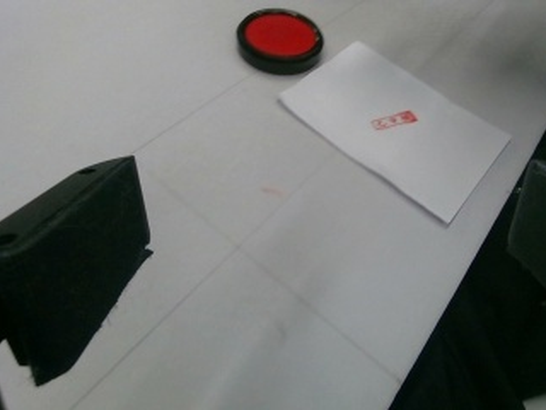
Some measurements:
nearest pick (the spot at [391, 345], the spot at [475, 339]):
spot at [391, 345]
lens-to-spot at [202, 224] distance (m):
0.212
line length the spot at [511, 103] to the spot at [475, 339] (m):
0.192
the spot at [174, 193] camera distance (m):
0.221
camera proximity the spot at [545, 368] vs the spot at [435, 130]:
spot at [545, 368]
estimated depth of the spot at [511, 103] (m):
0.286
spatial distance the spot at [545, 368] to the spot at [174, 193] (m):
0.242
